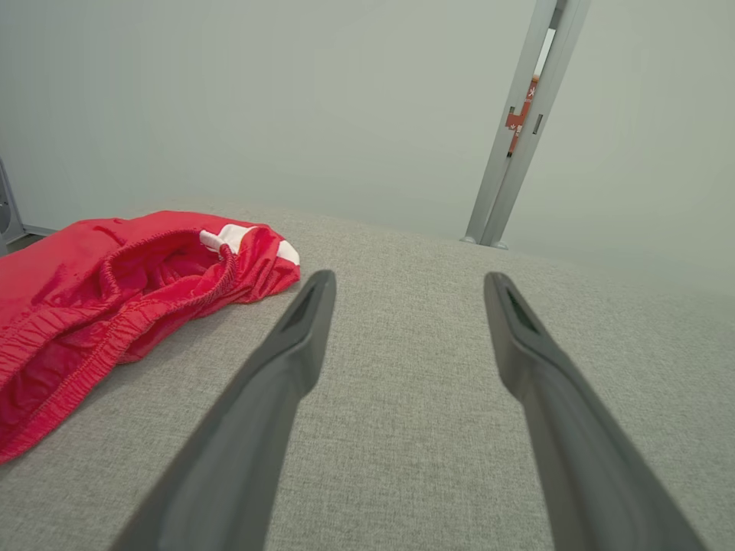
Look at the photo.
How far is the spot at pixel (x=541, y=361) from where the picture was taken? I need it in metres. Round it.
0.07 m.

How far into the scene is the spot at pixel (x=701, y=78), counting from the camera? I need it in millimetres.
556 mm.

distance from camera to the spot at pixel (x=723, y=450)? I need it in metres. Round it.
0.23 m.

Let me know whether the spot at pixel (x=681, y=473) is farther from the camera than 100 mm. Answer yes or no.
Yes.

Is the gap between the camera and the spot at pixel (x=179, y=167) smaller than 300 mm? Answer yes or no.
No.

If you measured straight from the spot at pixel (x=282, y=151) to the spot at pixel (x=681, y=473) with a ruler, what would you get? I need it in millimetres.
702 mm.

